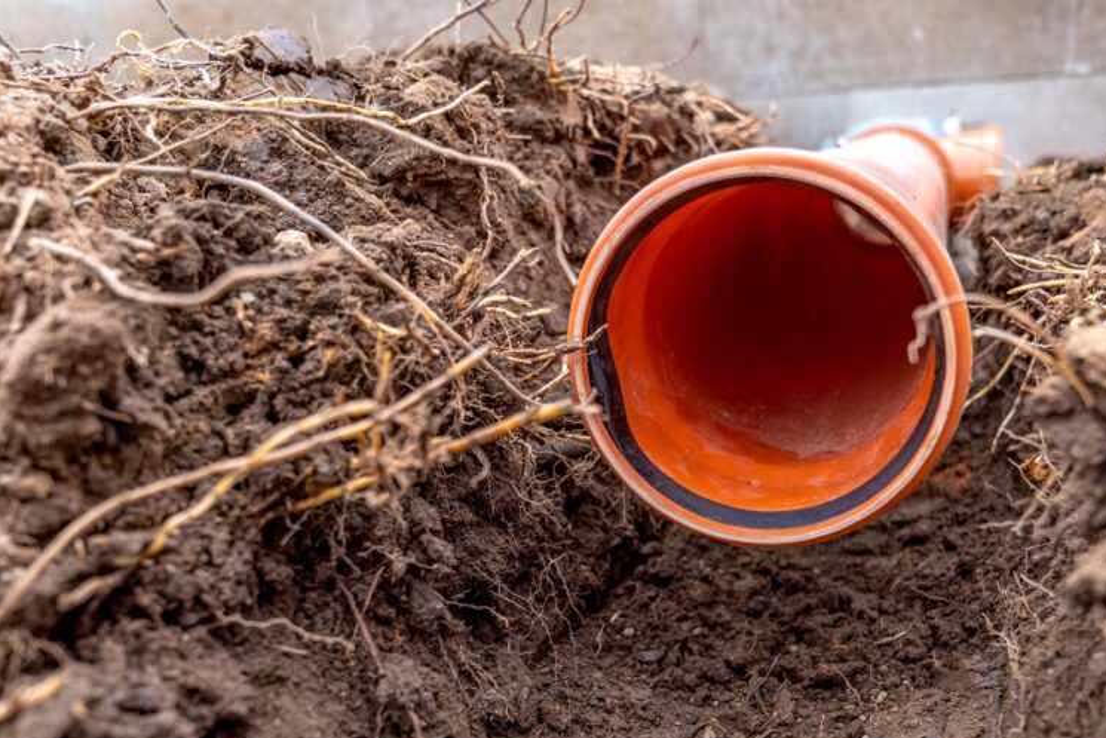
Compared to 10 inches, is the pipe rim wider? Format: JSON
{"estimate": false}

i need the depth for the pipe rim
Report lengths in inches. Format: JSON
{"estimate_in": 18.5}

